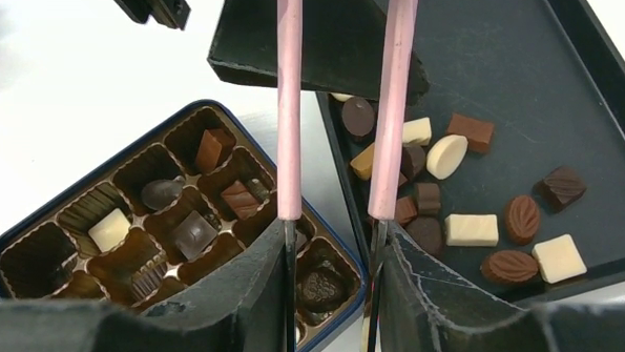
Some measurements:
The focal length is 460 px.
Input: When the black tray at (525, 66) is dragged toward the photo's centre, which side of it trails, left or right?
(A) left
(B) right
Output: B
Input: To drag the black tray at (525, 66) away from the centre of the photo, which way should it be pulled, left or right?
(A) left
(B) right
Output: B
